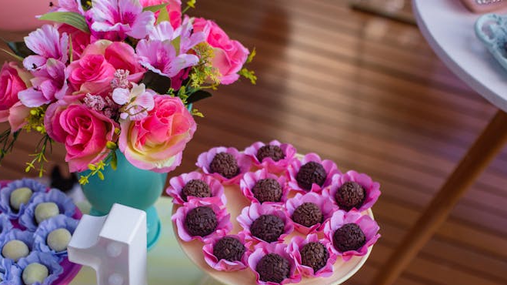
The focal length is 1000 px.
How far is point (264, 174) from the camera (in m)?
0.896
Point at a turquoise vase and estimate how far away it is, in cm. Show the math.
Pixel: (127, 192)
Edges: (80, 172), (158, 214)
Apparent size = √((158 - 80)² + (214 - 172)²) = 89 px
Physical size ≈ 8.0 cm
Depth = focal length · physical size / apparent size = 1000 · 8.0 / 89 = 89.9 cm
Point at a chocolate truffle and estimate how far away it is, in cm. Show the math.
Pixel: (268, 227)
Edges: (251, 229), (284, 226)
Apparent size = √((284 - 251)² + (229 - 226)²) = 33 px
Physical size ≈ 2.8 cm
Depth = focal length · physical size / apparent size = 1000 · 2.8 / 33 = 84.8 cm
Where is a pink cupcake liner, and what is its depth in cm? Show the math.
Pixel: (196, 203)
Edges: (172, 220), (230, 219)
Apparent size = √((230 - 172)² + (220 - 219)²) = 58 px
Physical size ≈ 4.9 cm
Depth = focal length · physical size / apparent size = 1000 · 4.9 / 58 = 84.5 cm
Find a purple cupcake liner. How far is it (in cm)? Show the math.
Pixel: (195, 176)
Edges: (168, 186), (224, 191)
Apparent size = √((224 - 168)² + (191 - 186)²) = 56 px
Physical size ≈ 4.9 cm
Depth = focal length · physical size / apparent size = 1000 · 4.9 / 56 = 87.5 cm
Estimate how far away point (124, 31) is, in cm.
81.2
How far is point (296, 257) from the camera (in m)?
0.823
